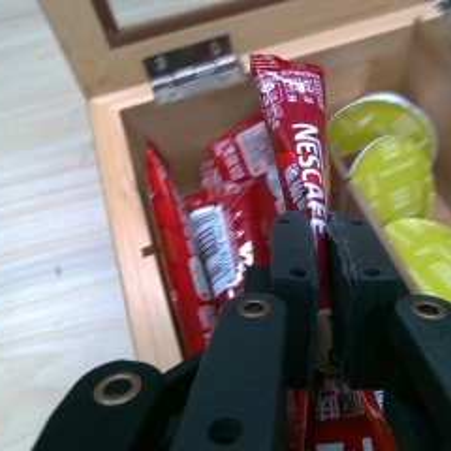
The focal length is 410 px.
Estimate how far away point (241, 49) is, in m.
0.18
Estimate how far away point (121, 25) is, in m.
0.16
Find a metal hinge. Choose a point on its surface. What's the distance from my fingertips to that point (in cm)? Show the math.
Where the fingertips would meet: at (316, 252), depth ≈ 11.4 cm
Metal hinge: at (194, 70), depth ≈ 17.4 cm
Forward = object depth - fingertip depth = 17.4 - 11.4 = 6.0 cm
Right of the fingertips ≈ -4.7 cm
Down from the fingertips ≈ -7.4 cm
Total distance = √(forward² + right² + down²) = √(6.0² + (-4.7)² + (-7.4)²) = 10.6 cm
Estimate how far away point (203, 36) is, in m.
0.17
